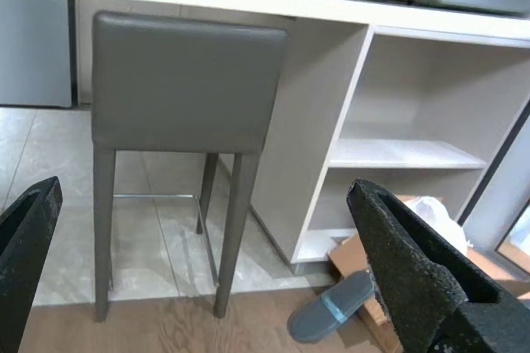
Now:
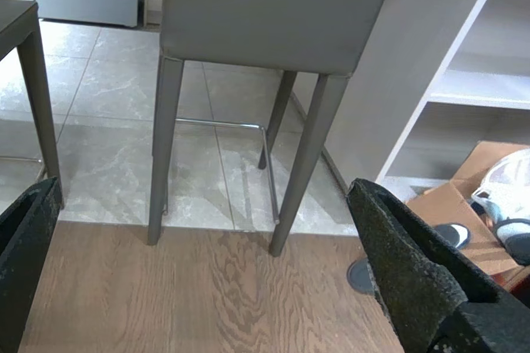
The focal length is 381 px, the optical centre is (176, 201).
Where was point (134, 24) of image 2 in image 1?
[69, 105]
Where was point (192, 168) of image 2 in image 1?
[134, 240]
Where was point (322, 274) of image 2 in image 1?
[265, 329]
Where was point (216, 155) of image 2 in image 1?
[156, 225]
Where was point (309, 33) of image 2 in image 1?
[220, 123]
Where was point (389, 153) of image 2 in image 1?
[306, 211]
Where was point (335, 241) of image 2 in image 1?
[274, 295]
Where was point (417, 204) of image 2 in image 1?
[339, 253]
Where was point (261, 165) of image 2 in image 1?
[199, 231]
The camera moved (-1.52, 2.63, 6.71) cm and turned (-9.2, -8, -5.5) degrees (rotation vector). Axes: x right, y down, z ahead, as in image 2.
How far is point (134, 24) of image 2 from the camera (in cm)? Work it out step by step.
Same point in image 1: (69, 105)
Lens distortion: small
Without the rotation = (69, 105) rotated by (9.2, 8, 5.5) degrees = (133, 33)
Parallax in y = 33 − 24 = 9 px, too small to triangulate
Depth ≈ 230.8 cm
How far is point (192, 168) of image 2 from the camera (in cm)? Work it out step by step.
Same point in image 1: (134, 240)
Lens distortion: small
Without the rotation = (134, 240) rotated by (9.2, 8, 5.5) degrees = (187, 177)
Parallax in y = 177 − 168 = 9 px, too small to triangulate
Depth ≈ 132.6 cm
